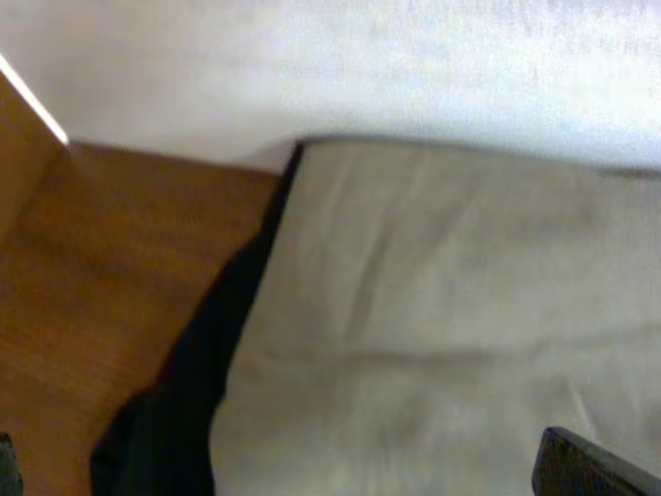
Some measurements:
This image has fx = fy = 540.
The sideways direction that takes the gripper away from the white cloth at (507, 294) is left.
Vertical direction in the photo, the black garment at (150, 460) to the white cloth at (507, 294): up.
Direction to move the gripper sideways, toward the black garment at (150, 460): left.
